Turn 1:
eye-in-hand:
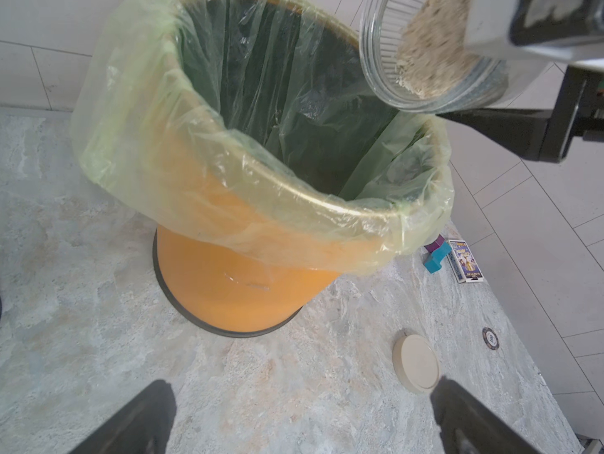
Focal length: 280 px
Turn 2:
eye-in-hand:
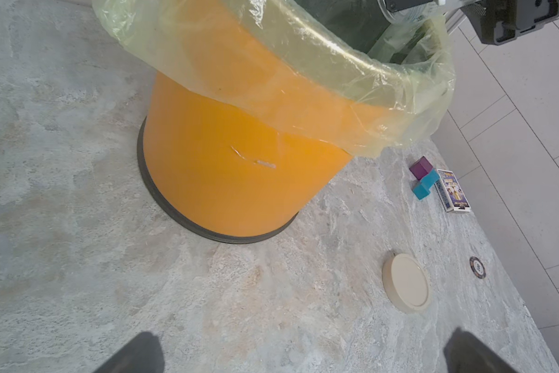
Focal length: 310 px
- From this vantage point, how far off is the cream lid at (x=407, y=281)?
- 0.458 m.
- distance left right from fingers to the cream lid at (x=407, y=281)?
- 0.147 m to the right.
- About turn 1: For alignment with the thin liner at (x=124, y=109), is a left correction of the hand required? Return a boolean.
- True
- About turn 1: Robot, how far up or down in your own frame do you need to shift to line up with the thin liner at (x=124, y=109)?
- 0.073 m up.
